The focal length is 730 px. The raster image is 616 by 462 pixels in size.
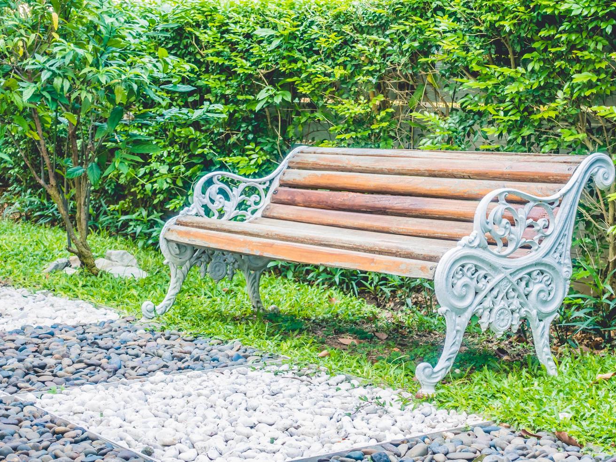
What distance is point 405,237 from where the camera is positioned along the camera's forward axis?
4003mm

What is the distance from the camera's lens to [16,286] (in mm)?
5679

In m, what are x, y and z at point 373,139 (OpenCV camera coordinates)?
(0.50, -0.69, 5.57)

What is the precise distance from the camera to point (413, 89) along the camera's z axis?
539 cm

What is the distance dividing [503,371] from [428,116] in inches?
76.5

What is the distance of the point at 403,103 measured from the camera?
5.40m

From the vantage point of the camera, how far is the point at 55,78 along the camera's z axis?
5.04 meters

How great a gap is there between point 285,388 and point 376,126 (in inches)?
100

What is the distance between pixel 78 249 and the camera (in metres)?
5.87

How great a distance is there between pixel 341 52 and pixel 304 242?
7.00 ft

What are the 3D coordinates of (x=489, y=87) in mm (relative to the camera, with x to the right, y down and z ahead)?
(1124, -886, 4516)

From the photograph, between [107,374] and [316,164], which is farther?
[316,164]

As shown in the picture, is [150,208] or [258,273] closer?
[258,273]

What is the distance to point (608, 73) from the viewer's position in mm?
4112

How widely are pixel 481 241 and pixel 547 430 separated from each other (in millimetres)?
855

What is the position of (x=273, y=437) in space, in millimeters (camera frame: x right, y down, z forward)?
(-130, 781, 2769)

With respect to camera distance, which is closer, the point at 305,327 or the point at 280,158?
the point at 305,327

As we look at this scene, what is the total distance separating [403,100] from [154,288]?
2.34m

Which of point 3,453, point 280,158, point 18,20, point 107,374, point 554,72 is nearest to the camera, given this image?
point 3,453

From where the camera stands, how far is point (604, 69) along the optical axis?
4.13 meters

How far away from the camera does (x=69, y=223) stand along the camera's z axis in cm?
575

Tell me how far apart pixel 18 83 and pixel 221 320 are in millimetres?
2225

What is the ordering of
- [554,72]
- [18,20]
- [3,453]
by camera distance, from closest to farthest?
[3,453], [554,72], [18,20]
